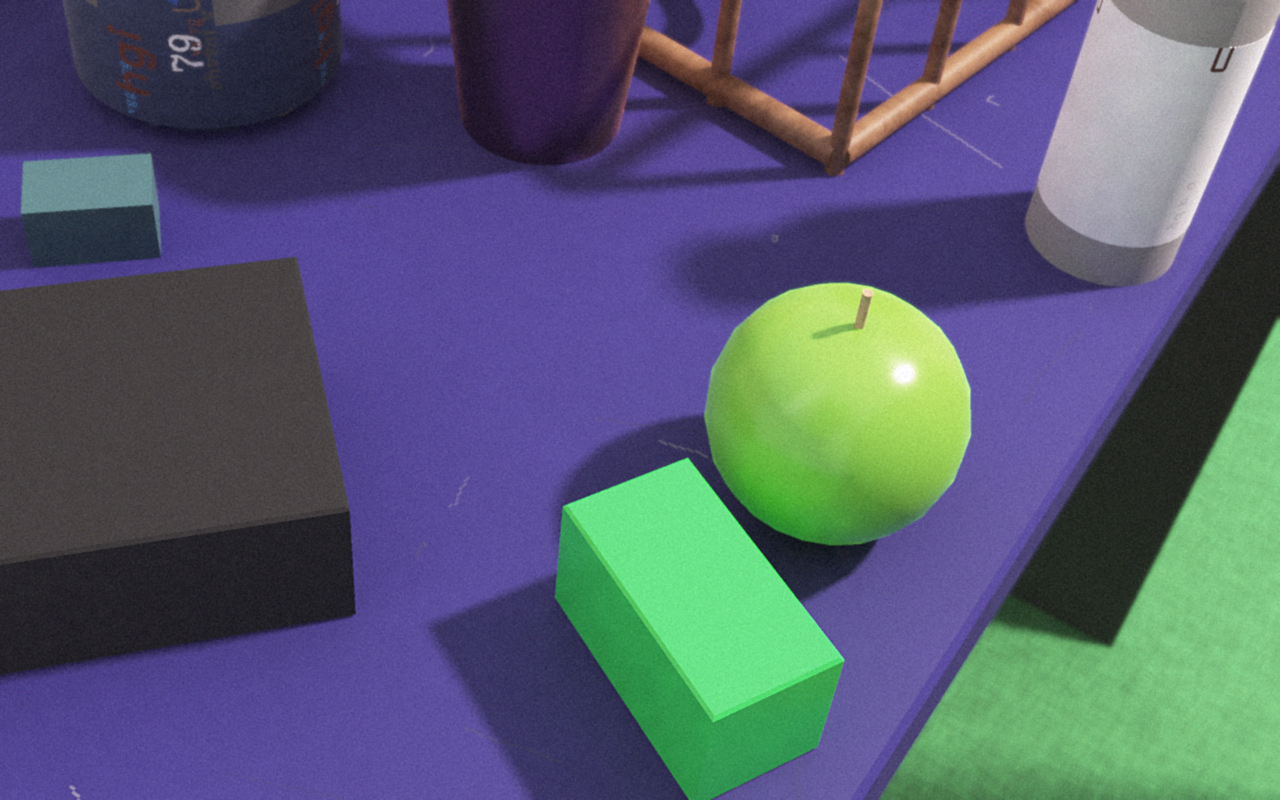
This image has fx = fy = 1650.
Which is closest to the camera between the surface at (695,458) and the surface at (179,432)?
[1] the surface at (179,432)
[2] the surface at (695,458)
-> [1] the surface at (179,432)
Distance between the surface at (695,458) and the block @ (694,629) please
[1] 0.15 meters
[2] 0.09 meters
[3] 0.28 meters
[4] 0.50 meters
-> [2] 0.09 meters
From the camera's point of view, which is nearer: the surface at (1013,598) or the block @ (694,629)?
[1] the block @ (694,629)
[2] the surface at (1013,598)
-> [1] the block @ (694,629)
